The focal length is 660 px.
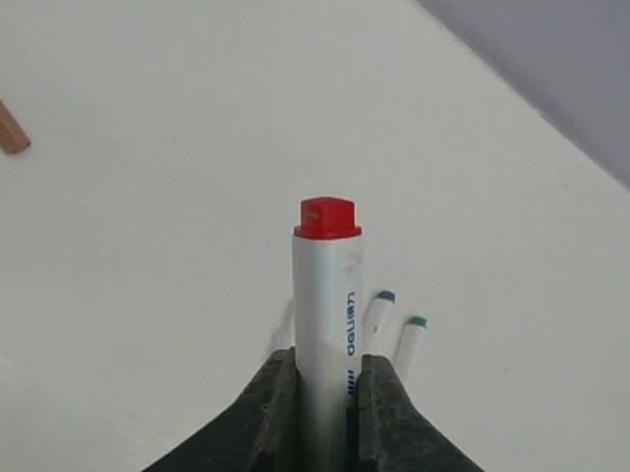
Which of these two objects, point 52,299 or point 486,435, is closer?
point 52,299

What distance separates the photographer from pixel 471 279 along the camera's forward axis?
426 millimetres

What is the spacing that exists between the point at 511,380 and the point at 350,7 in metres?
0.263

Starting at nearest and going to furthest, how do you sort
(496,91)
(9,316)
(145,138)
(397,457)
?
1. (397,457)
2. (9,316)
3. (145,138)
4. (496,91)

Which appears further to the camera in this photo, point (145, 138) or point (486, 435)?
point (486, 435)

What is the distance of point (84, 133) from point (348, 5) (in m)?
0.190

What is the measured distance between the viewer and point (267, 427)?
0.096m

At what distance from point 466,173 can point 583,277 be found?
125 mm

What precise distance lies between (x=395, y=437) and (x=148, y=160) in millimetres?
282

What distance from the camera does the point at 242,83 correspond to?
383 millimetres

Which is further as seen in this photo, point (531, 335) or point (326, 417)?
point (531, 335)

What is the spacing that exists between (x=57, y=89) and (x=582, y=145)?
379mm

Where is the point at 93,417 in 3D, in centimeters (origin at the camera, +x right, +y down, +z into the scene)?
(-10.3, 8.5, 30.6)

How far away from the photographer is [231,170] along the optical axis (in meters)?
0.367

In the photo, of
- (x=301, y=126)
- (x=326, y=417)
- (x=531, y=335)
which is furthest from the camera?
(x=531, y=335)

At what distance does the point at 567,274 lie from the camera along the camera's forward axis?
467 millimetres

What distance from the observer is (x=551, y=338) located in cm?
44.7

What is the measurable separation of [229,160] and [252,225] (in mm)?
38

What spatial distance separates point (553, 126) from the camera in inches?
19.82

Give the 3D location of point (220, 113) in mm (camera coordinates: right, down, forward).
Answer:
(-51, -67, 372)

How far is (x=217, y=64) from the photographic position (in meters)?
0.378

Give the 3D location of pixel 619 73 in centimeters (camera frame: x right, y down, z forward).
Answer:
(20.7, -11.1, 44.4)

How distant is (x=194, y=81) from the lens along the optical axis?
0.369m
